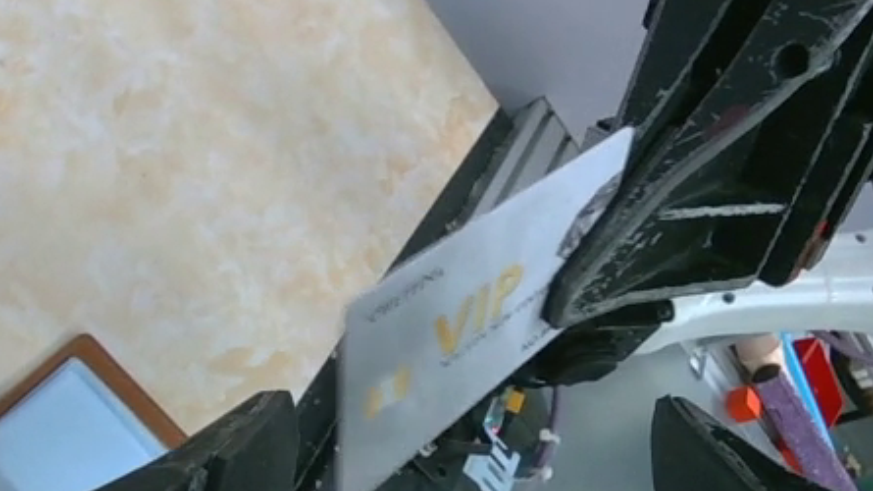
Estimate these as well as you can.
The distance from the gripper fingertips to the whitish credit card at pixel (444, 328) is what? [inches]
About 0.7 in.
